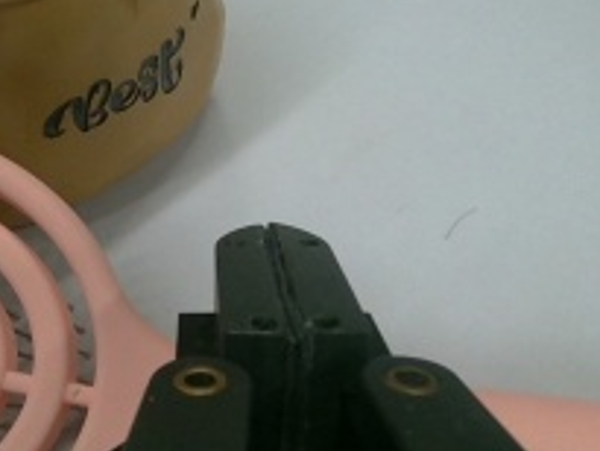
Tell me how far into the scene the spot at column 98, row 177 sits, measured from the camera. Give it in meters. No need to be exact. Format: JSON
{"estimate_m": 0.13}

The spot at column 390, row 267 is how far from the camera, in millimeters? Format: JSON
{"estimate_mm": 146}

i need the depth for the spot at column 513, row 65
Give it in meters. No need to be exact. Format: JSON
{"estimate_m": 0.19}

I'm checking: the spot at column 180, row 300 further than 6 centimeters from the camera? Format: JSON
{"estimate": true}

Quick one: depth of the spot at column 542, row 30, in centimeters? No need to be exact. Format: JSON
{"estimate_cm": 19}

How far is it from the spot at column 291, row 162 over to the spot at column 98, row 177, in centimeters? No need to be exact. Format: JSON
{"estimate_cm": 5}

